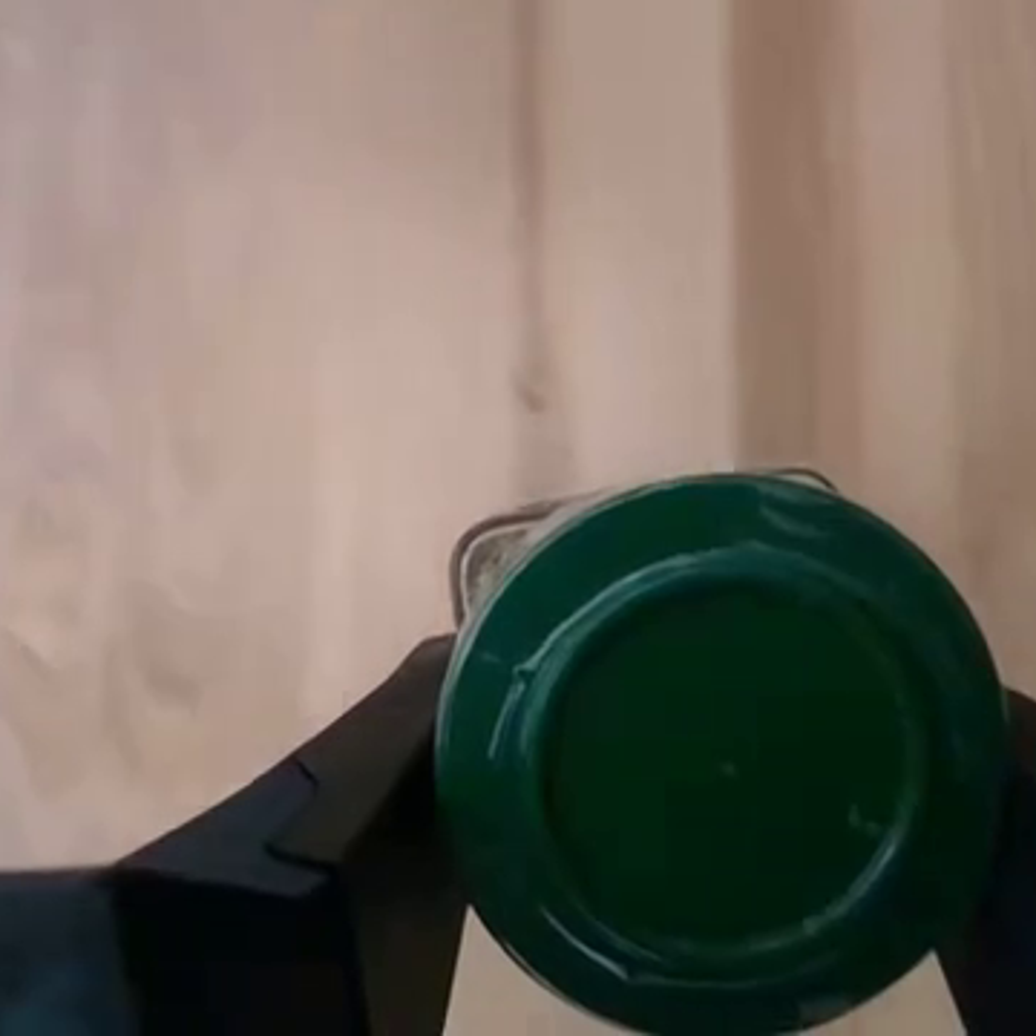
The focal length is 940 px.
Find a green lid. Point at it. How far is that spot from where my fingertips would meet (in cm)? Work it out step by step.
Where the fingertips would meet: at (666, 692), depth ≈ 11.0 cm
Green lid: at (723, 715), depth ≈ 7.2 cm
Ahead = object depth − fingertip depth = 7.2 − 11.0 = -3.8 cm
Right of the fingertips ≈ 0.1 cm
Down from the fingertips ≈ -0.5 cm
Straight-line distance = √(ahead² + right² + down²) = √((-3.8)² + 0.1² + (-0.5)²) = 3.8 cm
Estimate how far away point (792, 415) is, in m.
0.20
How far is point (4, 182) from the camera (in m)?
0.21
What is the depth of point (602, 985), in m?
0.07
